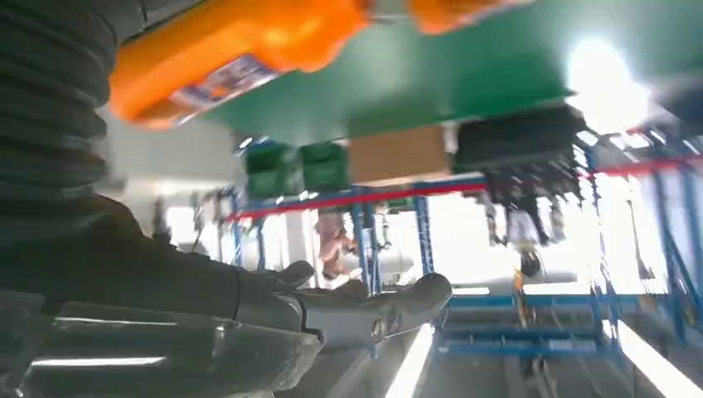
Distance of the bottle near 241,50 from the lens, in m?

Approx. 0.259 m

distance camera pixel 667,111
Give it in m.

Approx. 0.897 m

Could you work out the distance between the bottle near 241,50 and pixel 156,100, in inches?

Approx. 4.2 in

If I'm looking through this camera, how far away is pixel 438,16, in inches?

Approx. 8.3 in

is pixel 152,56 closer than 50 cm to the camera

Yes

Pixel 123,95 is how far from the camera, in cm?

Approx. 30.9 cm

